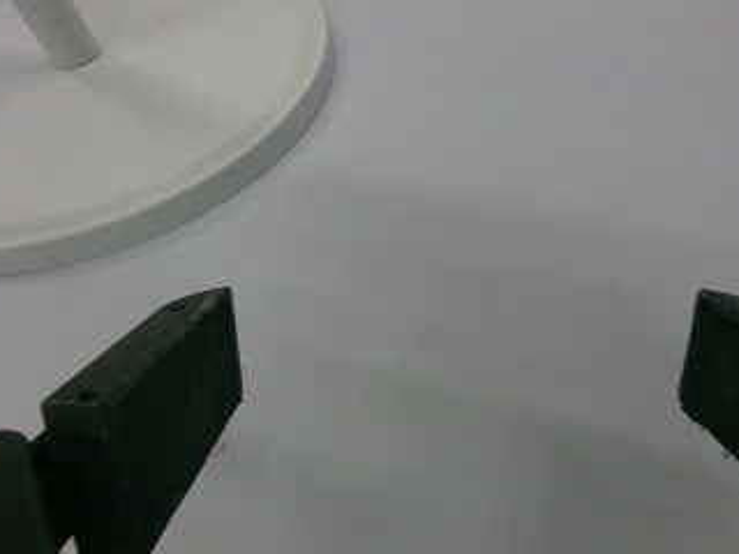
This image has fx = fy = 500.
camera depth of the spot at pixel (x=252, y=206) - 16.7 cm.
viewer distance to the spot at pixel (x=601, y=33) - 21.5 cm.
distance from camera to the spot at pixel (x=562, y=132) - 17.9 cm.
